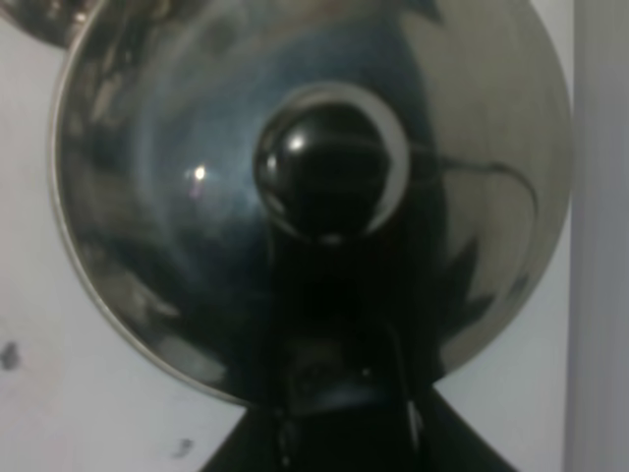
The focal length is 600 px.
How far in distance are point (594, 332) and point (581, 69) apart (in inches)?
7.60

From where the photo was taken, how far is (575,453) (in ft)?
1.600

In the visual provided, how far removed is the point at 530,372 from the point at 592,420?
104 millimetres

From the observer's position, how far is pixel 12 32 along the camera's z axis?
23.2 cm

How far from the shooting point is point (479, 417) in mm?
400

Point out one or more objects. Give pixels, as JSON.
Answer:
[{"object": "shiny lid", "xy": [167, 198]}]

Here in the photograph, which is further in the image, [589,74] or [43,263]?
[589,74]

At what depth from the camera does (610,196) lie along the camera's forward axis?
0.416 m

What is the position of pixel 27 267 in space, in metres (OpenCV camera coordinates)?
(-0.120, 0.013, 0.251)

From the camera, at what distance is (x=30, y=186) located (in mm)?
245

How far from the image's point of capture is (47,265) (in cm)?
25.5

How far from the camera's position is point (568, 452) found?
1.553 ft

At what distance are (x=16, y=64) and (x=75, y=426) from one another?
0.159 m

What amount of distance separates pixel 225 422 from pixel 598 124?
1.011 ft

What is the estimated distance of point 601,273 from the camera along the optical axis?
17.17 inches

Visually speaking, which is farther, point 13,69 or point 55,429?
point 55,429

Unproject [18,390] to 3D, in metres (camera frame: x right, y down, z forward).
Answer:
(-0.129, 0.066, 0.260)

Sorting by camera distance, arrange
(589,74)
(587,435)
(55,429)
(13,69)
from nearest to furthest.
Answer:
(13,69)
(55,429)
(589,74)
(587,435)
